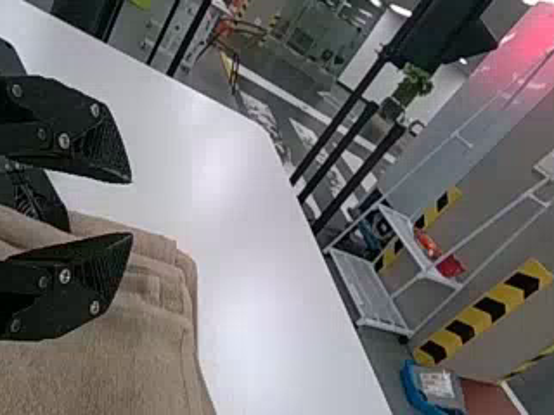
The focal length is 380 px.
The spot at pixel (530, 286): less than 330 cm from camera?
Yep.

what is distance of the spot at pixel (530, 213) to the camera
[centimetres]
184.1 cm.

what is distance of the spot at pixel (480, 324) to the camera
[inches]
Somewhere near 75.0 in.

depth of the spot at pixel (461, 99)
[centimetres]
Roughly 249.0 cm.

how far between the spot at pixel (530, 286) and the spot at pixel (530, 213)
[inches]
Roughly 13.5 in.

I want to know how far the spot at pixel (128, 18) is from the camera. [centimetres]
The spot at pixel (128, 18) sits about 383.5 cm away.

